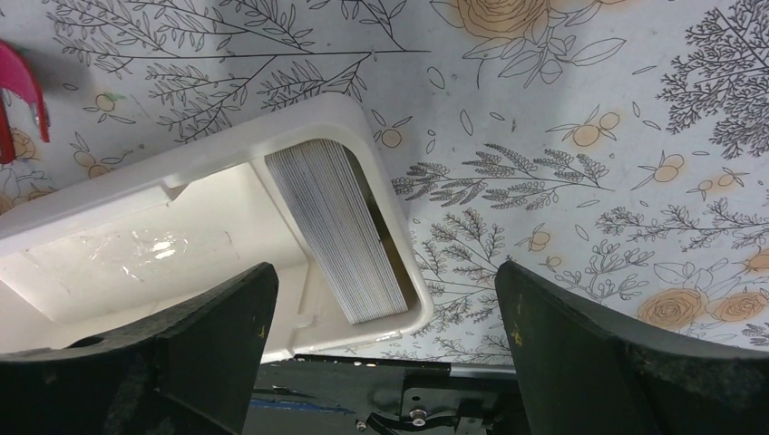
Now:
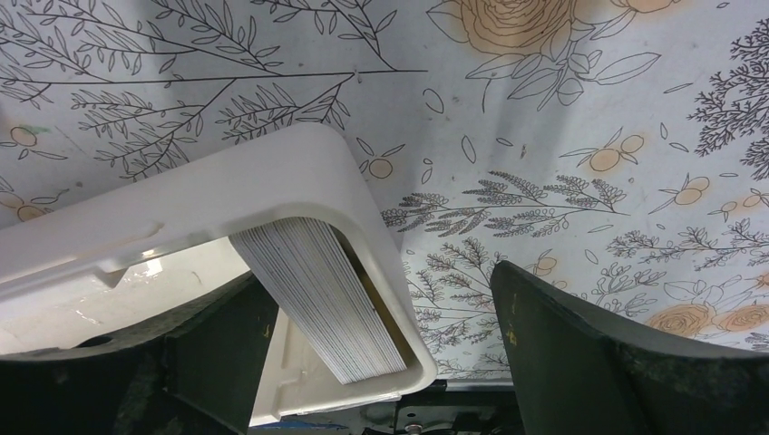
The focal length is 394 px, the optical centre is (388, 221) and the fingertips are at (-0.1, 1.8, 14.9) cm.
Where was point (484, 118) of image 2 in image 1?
[479, 94]
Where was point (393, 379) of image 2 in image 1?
[395, 320]
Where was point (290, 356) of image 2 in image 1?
[306, 302]
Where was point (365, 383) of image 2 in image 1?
[370, 324]
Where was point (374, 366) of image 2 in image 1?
[379, 306]
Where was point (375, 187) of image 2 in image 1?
[386, 155]
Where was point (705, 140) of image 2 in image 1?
[675, 118]
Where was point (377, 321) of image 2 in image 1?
[382, 254]
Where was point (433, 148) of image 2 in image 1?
[436, 120]
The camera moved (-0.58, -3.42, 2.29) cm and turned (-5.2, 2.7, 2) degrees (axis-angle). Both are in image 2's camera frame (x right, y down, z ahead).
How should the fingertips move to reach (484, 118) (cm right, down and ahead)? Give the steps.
Match in image 1: (479, 94)
Lens distortion: small
Without the rotation = (479, 94) rotated by (5.2, -2.7, -2) degrees = (457, 52)
Parallax in y = 52 − 118 = -66 px
Pixels from centre = 52 − 221 = -169 px
Depth = (focal length × move down − pixels from centre × move ahead) / parallax = (394 × (-3.42) − (-169) × 2.29) / (-66) = (-1347.48 − (-387.01)) / (-66) = -960.47 / (-66) = 14.6 cm
Right of the camera = (x − centre x) × depth / focal length = (484 − 388) × 14.6 / 394 = 3.6 cm
Down from the camera = (y − centre y) × depth / focal length = (118 − 221) × 14.6 / 394 = -3.8 cm
Offset = (right, down, depth) − fingertips = (3.6, -3.8, 14.6) − (-0.1, 1.8, 14.9) = (3.7, -5.6, -0.3) cm
Between the fingers? no
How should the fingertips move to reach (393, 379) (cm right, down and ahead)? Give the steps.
Match in image 1: (395, 320)
Lens distortion: small
Without the rotation = (395, 320) rotated by (5.2, -2.7, -2) degrees = (379, 283)
Parallax in y = 283 − 379 = -96 px
Pixels from centre = 283 − 221 = 62 px
Depth = (focal length × move down − pixels from centre × move ahead) / parallax = (394 × (-3.42) − 62 × 2.29) / (-96) = (-1347.48 − 141.98) / (-96) = -1489.46 / (-96) = 15.5 cm
Right of the camera = (x − centre x) × depth / focal length = (393 − 388) × 15.5 / 394 = 0.2 cm
Down from the camera = (y − centre y) × depth / focal length = (379 − 221) × 15.5 / 394 = 6.2 cm
Offset = (right, down, depth) − fingertips = (0.2, 6.2, 15.5) − (-0.1, 1.8, 14.9) = (0.3, 4.4, 0.6) cm
Between the fingers? no
